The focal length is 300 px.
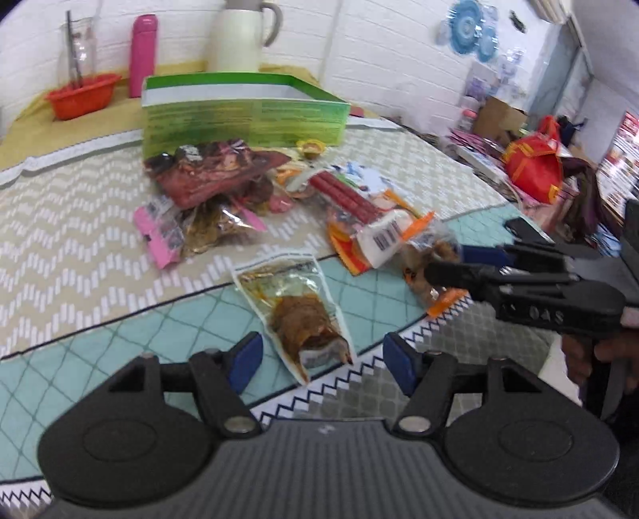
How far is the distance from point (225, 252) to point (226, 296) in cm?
4.3

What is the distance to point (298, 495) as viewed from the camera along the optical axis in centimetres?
4.0

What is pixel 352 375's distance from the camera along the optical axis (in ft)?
0.554

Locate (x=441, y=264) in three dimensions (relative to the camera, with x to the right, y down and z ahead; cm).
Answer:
(7.7, 0.0, 19.5)

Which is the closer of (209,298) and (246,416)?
(246,416)

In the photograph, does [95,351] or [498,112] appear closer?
[95,351]

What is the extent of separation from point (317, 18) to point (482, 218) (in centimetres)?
75.0

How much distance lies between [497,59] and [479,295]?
1.736m

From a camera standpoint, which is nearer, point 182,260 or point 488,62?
point 182,260

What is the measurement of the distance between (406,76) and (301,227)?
3.492 feet

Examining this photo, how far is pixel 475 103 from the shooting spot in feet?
4.297

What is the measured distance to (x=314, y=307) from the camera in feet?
0.558

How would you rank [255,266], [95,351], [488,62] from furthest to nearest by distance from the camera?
[488,62] → [255,266] → [95,351]

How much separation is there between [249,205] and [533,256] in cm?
23.6

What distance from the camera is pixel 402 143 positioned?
0.519 meters

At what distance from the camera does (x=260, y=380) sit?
15.3cm

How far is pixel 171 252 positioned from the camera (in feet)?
0.588

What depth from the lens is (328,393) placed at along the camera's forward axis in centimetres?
15.7

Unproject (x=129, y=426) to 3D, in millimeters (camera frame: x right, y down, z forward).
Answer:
(-45, 37, 49)

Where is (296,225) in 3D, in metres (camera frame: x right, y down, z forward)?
(-0.029, -0.035, 0.259)

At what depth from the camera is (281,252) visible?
230 mm

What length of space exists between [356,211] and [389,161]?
233 mm

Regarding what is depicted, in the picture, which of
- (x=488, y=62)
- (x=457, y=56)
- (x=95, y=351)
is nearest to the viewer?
(x=95, y=351)
